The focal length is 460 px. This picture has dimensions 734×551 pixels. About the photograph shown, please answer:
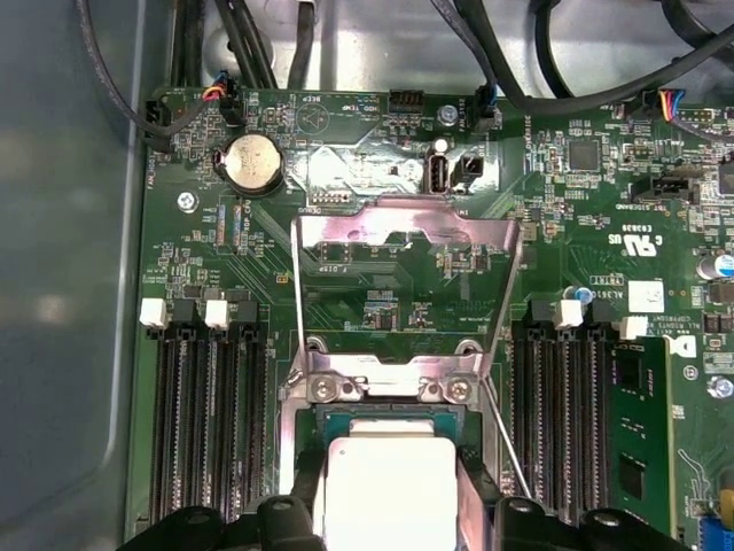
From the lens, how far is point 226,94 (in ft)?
0.49

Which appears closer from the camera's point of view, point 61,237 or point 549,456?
point 61,237

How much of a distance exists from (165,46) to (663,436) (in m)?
0.22

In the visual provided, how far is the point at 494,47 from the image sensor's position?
132mm

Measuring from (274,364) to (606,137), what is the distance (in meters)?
0.15

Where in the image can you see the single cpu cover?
(344, 224)

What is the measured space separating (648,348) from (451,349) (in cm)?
6.2

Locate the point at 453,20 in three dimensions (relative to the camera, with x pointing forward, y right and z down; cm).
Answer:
(12.1, 2.4, -7.0)

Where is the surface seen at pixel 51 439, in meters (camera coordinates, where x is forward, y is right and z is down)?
(0.121, -0.084, 0.043)

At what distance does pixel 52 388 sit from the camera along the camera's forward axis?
0.12 metres

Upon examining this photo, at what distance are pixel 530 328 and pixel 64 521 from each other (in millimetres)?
151

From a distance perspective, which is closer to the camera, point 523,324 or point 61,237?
point 61,237

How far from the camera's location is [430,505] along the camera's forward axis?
0.15 metres

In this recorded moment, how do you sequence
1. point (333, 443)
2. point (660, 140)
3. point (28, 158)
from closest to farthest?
point (28, 158) → point (333, 443) → point (660, 140)

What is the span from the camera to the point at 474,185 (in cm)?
16.9

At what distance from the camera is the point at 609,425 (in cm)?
15.5

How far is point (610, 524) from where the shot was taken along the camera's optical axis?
0.10 metres

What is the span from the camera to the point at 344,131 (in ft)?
0.55
